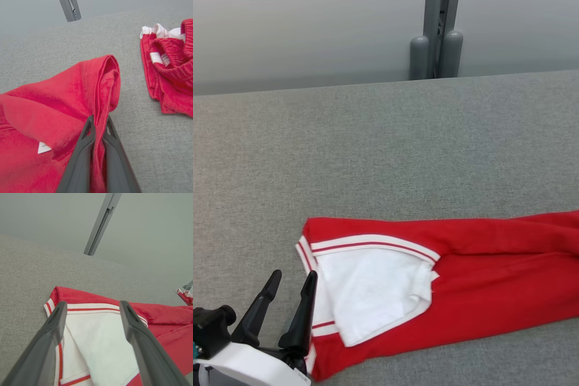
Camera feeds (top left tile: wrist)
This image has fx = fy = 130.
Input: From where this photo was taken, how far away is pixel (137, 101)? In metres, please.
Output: 0.167 m.
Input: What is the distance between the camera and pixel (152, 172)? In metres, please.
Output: 0.124 m.
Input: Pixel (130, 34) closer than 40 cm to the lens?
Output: Yes.
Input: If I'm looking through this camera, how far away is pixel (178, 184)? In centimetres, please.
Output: 11.5 cm.
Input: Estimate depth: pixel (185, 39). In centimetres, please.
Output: 16.7 cm.
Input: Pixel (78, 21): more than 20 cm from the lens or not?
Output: Yes.
